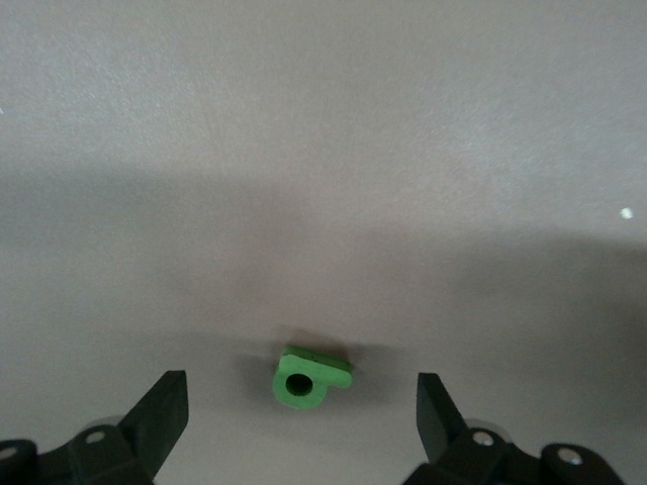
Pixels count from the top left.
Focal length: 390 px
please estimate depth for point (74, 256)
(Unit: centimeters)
16.5 centimeters from the camera.
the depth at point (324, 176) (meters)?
0.161 meters from the camera.
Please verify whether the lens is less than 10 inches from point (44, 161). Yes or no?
yes
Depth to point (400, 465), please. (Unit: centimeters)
It's roughly 18.6 centimeters from the lens.
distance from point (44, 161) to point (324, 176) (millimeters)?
114 millimeters or so.
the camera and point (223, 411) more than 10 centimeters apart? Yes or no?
yes
